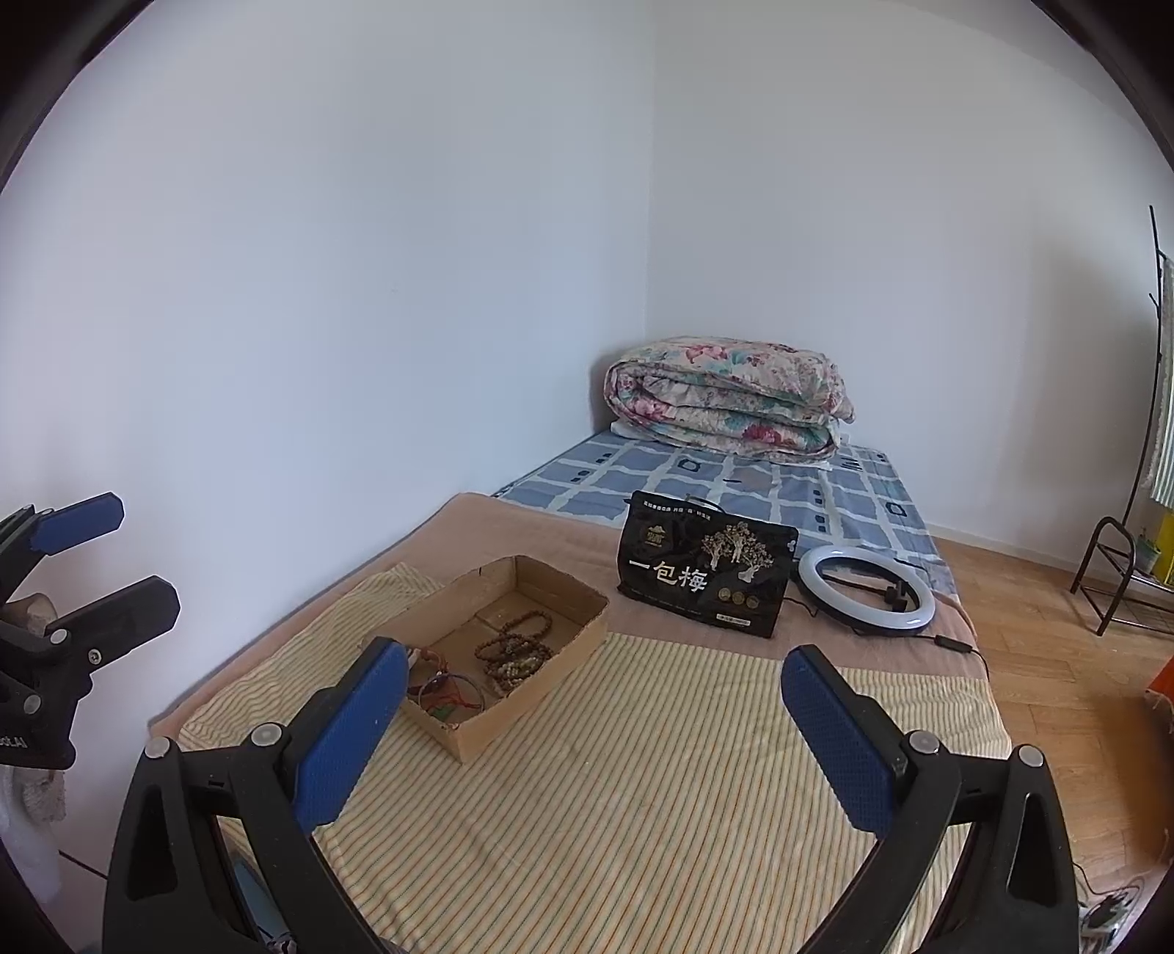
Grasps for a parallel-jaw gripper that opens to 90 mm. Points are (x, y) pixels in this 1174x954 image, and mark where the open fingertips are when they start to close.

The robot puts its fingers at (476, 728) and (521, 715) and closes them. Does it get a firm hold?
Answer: No

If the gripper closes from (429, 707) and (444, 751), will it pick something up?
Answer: No

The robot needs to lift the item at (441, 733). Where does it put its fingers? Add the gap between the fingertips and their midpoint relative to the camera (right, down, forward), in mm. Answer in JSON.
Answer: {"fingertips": [[508, 686], [531, 726]], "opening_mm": 57, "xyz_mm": [-70, 194, 416]}

